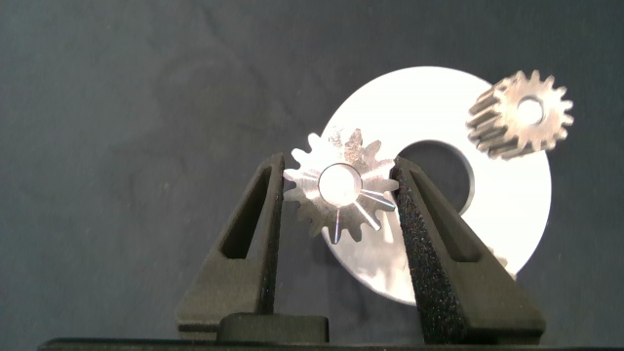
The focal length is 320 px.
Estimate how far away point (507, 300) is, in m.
0.067
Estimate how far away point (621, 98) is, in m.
0.195
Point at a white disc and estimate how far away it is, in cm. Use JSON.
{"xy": [408, 107], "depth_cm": 18.4}
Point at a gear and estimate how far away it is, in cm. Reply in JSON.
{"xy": [508, 136], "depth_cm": 15.6}
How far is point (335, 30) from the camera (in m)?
0.198
